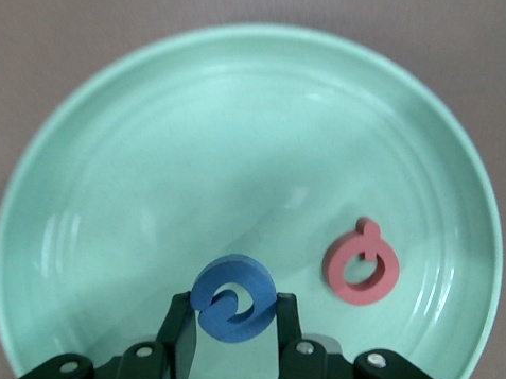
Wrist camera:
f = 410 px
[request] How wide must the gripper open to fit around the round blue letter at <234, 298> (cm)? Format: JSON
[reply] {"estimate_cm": 2.9}
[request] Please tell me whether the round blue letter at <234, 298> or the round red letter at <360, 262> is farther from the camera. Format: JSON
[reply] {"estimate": "round red letter"}
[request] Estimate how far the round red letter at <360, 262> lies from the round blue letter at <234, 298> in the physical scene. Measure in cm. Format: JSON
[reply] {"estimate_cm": 6.2}
